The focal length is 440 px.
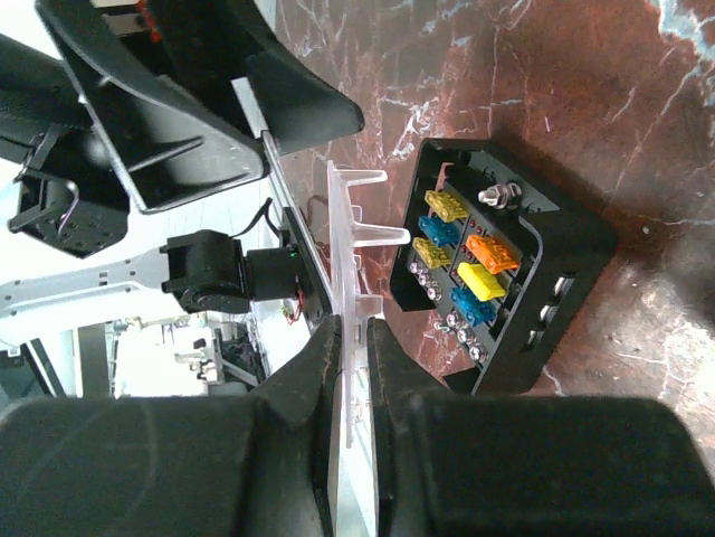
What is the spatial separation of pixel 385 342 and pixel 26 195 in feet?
1.075

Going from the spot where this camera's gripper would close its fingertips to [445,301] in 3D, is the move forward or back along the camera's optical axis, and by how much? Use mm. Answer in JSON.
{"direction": "forward", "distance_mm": 51}

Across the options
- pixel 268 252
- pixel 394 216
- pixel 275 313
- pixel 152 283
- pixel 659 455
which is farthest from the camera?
pixel 275 313

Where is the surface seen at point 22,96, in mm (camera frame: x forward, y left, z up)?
(246, 192, 99)

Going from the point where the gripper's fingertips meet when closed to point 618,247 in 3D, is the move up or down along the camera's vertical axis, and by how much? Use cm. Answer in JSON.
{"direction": "up", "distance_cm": 2.6}

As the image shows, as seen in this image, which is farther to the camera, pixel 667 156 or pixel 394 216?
pixel 394 216

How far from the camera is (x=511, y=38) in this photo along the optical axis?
18.0 centimetres

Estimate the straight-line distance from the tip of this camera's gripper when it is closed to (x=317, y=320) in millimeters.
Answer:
323

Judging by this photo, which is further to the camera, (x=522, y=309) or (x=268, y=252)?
(x=268, y=252)

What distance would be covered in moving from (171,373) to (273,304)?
436.6 cm

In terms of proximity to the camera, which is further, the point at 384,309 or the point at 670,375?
the point at 384,309

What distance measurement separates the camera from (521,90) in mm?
178

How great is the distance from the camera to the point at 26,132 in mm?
264

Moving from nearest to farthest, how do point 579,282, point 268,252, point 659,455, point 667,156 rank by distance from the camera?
point 659,455, point 667,156, point 579,282, point 268,252

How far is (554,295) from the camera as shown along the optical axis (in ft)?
0.499

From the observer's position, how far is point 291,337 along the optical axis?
63.7 centimetres

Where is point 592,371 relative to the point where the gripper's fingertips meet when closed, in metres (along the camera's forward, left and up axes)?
(0.009, -0.090, -0.018)

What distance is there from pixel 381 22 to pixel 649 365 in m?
0.258

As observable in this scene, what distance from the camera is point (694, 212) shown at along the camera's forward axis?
121 millimetres

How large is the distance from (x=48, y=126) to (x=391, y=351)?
27.5 cm

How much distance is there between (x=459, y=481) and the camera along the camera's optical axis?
30 millimetres

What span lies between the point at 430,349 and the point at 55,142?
0.273 metres

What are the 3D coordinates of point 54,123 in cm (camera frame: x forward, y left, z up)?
(26.3, 18.6, 9.0)

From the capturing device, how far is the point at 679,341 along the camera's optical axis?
5.03 inches

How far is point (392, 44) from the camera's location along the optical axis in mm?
278

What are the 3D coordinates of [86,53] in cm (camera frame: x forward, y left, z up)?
(18.3, 11.6, 9.2)

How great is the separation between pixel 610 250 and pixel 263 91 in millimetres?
201
